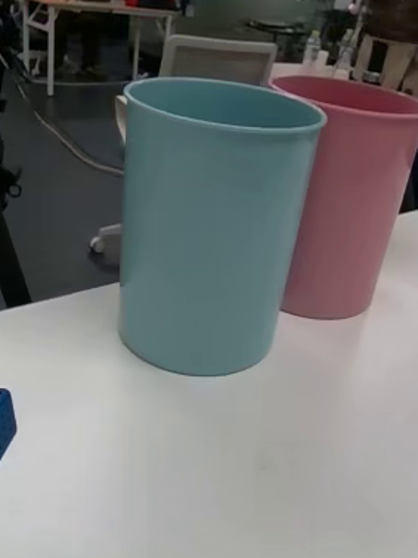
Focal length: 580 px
Which is farther away in this picture, pixel <214, 3> or pixel <50, 229>?
pixel <214, 3>
I'd like the distance from the camera to pixel <340, 291>.
about 55.1 centimeters
Pixel <216, 391> and pixel <287, 524>: distance?
about 12.1 centimeters
need distance pixel <322, 422> to pixel <214, 3>
about 562.2 centimeters
Estimate the camera's range to pixel <287, 524>.
about 35.5 centimeters
How far does pixel <322, 422> lie from the point of view of this shot?
about 43.5 centimeters
